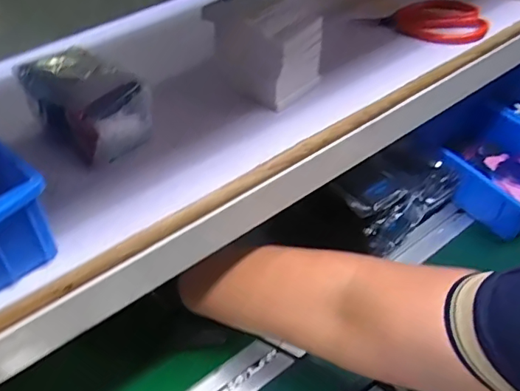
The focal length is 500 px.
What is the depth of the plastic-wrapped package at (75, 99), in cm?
38.6
